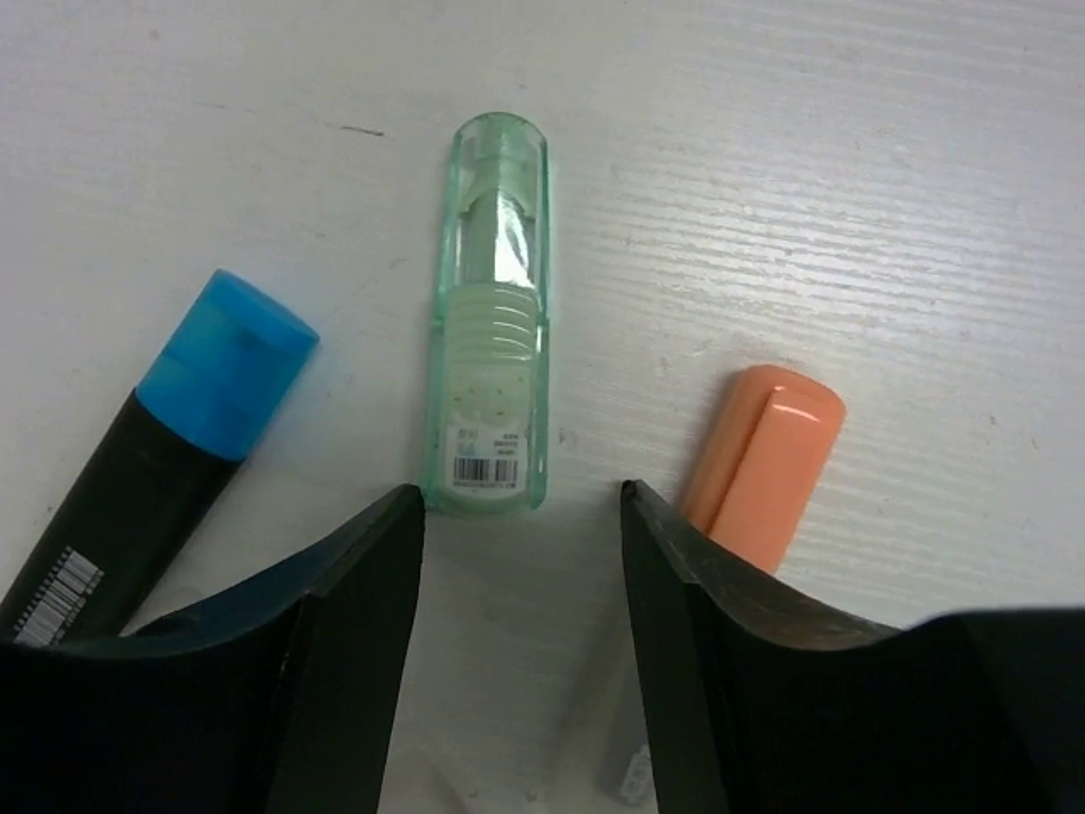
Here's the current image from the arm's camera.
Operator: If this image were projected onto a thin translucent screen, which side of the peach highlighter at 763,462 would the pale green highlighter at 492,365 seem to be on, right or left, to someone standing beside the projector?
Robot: Left
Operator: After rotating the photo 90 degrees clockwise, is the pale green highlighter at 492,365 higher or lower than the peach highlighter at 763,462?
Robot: Higher
